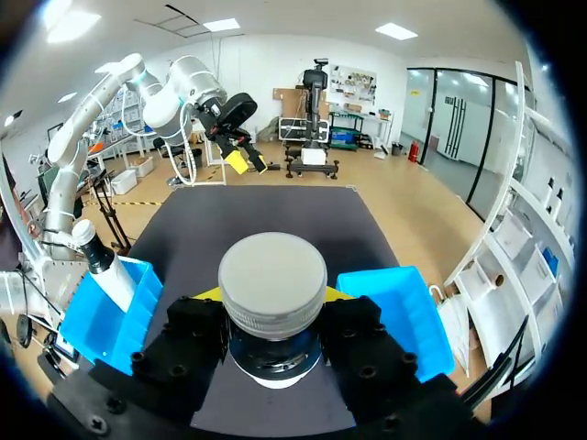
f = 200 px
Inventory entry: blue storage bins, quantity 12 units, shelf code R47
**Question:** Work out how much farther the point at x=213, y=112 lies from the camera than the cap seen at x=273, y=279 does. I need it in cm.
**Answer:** ~27 centimetres

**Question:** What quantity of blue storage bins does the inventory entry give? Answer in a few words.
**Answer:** 12 units

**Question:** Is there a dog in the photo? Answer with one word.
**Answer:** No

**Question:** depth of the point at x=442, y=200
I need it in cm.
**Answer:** ~221 centimetres

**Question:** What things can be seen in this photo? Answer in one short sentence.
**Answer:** There is a bottle with a pale lid, two blue bins, a dark table, a white robot arm, white shelves and glass doors.

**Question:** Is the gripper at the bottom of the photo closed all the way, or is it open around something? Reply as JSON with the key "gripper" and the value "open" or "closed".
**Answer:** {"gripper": "open"}

